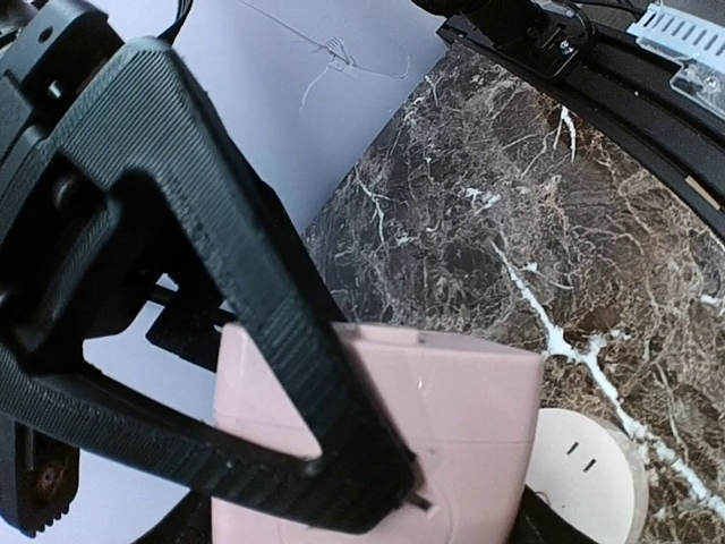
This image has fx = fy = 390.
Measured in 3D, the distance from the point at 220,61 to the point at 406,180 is 0.35 meters.
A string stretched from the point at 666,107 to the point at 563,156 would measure 0.09 meters.
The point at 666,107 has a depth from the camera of 0.18 meters.
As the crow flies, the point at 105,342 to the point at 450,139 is 0.69 meters.
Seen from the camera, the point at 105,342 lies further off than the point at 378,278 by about 0.24 meters.
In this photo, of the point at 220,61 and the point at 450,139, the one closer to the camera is the point at 450,139.
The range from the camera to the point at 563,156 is 0.25 meters.
